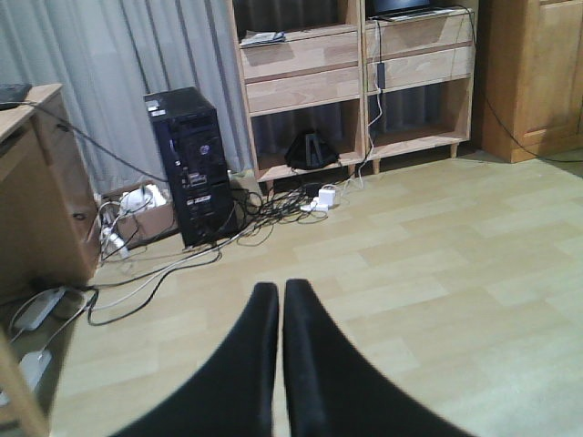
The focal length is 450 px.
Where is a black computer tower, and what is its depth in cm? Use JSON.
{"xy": [183, 117], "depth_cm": 174.4}
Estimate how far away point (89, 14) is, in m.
2.193
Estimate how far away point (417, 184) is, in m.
2.279
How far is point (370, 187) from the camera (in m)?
2.314
